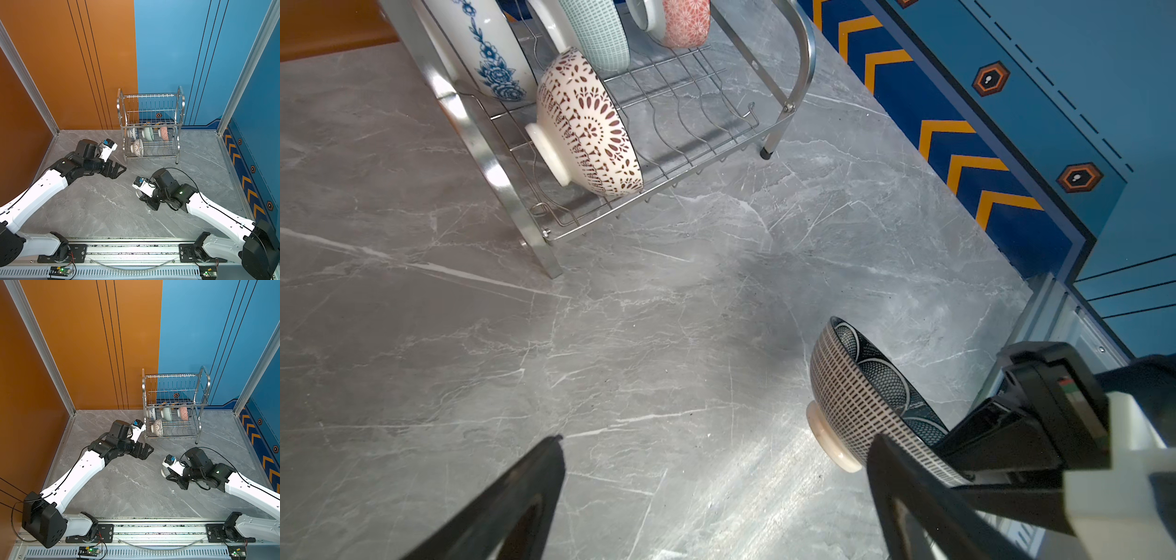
Measure how far the soft glare at 765,486 is from the gripper's fingertips.

25.3 centimetres

